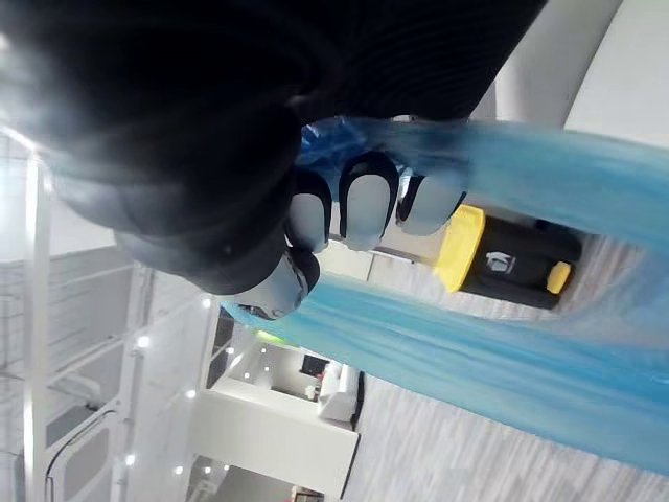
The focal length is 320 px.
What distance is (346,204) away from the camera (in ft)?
0.32

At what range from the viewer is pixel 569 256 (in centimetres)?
115.8

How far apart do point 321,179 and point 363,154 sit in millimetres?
14

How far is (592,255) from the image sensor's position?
1078 millimetres

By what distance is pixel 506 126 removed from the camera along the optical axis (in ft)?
0.32

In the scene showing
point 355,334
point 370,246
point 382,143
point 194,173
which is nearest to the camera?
point 194,173

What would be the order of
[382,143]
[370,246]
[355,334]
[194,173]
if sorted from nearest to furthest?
[194,173] < [382,143] < [370,246] < [355,334]

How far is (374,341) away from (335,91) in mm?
117

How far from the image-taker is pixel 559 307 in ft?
3.86

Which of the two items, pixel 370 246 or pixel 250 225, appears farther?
pixel 370 246

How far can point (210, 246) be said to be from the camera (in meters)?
0.06

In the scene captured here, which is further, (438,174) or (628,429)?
(628,429)

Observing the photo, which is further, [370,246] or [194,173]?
[370,246]

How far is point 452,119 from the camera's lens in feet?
0.27

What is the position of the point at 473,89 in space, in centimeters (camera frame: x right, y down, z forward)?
(3.5, -4.2, 7.7)

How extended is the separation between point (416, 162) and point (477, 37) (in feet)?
0.11

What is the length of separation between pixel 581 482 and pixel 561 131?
47.80 inches

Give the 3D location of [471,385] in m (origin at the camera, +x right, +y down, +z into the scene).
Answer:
(0.066, 0.056, 0.147)

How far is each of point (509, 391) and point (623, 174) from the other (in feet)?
0.32

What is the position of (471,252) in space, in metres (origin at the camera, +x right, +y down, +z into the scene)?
(0.533, -0.042, 1.177)

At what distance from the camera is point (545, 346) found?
0.14 meters

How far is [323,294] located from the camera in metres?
0.15

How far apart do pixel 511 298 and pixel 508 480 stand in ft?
2.21
